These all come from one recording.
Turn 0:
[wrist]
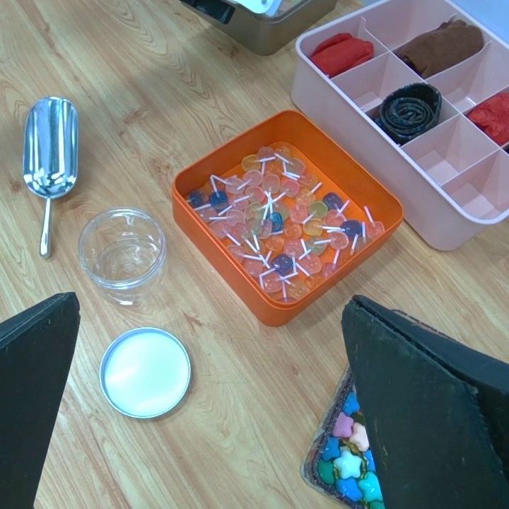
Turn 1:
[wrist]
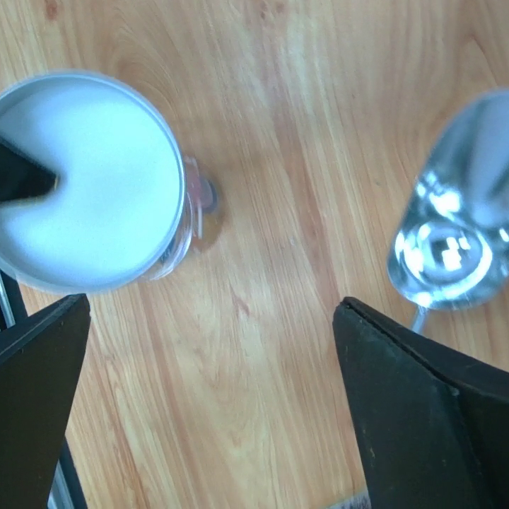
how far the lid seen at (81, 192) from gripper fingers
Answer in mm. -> approx. 73 mm
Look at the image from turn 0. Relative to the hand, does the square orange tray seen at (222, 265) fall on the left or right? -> right
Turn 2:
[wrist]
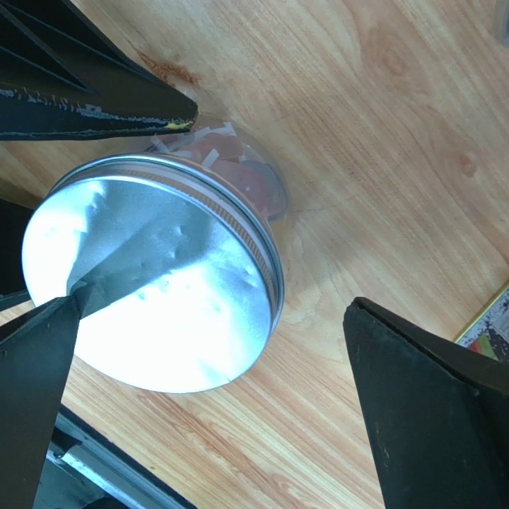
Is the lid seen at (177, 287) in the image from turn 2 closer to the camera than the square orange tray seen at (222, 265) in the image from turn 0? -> yes
